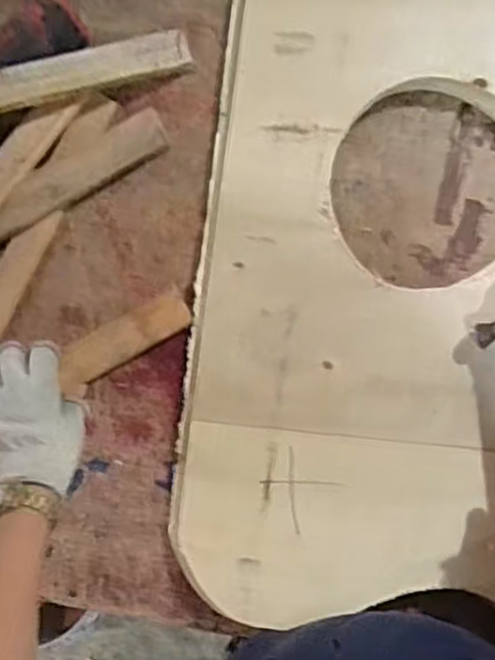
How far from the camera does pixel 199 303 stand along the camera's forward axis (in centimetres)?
68.3

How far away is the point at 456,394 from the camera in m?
0.61

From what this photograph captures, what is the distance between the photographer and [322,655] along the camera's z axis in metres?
0.48

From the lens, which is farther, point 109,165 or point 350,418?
point 109,165

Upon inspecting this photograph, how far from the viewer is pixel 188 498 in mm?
632

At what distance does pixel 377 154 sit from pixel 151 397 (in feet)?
1.00

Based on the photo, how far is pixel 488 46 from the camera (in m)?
0.68

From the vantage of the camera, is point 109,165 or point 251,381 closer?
point 251,381

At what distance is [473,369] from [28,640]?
42.1 cm

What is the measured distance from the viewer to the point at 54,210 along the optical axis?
2.401 ft

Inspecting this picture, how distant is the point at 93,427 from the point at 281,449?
0.19m

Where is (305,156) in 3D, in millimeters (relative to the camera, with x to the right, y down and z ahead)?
(55, -143, 683)

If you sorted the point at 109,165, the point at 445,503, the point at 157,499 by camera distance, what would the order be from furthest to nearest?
the point at 109,165 > the point at 157,499 > the point at 445,503

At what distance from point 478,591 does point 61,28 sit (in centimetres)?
62.7

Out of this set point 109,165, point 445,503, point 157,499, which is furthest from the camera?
point 109,165

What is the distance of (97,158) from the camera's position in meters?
0.74

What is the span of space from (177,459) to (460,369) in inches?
10.71

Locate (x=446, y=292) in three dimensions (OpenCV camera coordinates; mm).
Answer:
(175, -27, 631)

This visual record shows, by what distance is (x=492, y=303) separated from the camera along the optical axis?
62.3cm

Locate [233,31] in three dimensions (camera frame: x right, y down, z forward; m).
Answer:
(-0.008, -0.256, 0.732)

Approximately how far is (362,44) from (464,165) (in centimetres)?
13.9

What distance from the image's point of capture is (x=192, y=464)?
640 millimetres

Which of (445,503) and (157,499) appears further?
(157,499)
